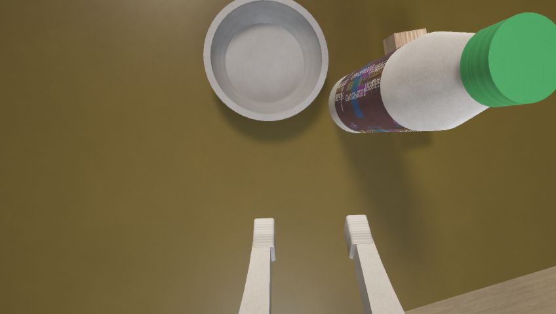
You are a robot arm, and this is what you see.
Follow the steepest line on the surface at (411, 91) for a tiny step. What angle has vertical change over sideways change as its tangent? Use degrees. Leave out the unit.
70
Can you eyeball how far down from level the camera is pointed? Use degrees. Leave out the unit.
81
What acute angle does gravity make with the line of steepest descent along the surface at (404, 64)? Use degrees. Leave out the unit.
19
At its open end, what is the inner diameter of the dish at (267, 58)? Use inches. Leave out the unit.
3
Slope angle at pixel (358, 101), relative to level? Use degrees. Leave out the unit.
90
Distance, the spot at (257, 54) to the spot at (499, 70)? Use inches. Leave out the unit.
6
